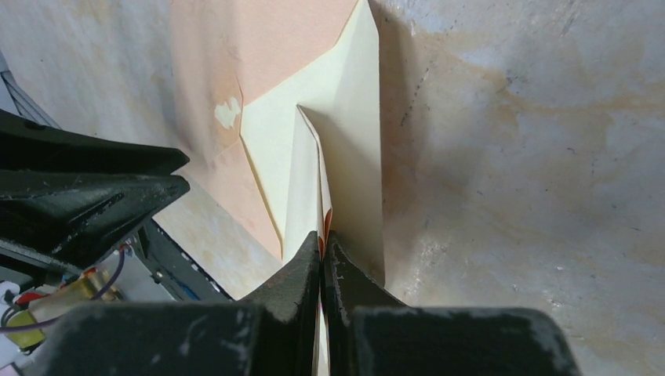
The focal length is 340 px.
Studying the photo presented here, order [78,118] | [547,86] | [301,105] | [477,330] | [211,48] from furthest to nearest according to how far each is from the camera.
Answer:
[78,118]
[211,48]
[301,105]
[547,86]
[477,330]

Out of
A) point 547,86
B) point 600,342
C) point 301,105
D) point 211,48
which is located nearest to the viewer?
point 547,86

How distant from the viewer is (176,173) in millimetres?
262

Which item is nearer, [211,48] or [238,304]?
[238,304]

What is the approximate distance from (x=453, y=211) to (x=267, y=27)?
10.3 centimetres

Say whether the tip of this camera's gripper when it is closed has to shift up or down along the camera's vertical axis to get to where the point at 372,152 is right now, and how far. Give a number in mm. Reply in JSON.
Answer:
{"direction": "up", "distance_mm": 35}

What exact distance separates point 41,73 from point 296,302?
485 mm

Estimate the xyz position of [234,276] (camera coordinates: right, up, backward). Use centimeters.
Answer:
(-8.1, -7.1, -27.9)

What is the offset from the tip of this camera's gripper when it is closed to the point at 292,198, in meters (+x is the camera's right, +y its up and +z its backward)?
(-0.017, 0.016, -0.027)

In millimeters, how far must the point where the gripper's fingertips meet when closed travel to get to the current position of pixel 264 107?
67

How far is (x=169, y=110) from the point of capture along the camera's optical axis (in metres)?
0.224

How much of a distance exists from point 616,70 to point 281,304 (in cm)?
9.2

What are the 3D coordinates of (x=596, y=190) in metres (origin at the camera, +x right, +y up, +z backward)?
(0.070, 0.000, -0.089)

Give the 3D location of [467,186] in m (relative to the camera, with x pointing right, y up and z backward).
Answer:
(0.045, 0.001, -0.113)

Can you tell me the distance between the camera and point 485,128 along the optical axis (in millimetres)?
101

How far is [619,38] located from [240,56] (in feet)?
0.451

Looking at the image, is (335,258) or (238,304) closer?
(238,304)

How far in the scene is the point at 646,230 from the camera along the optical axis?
0.282 feet

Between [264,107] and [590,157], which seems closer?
[590,157]

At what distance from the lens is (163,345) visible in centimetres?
3.1

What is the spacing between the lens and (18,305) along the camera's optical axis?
0.673 metres

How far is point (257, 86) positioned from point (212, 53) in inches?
1.33

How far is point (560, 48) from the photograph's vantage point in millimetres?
81

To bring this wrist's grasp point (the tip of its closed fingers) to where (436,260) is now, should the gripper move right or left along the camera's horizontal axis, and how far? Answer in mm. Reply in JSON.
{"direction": "right", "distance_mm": 45}

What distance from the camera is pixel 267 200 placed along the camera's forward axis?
195mm

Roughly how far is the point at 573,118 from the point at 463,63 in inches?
1.26

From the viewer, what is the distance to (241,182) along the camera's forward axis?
0.206m
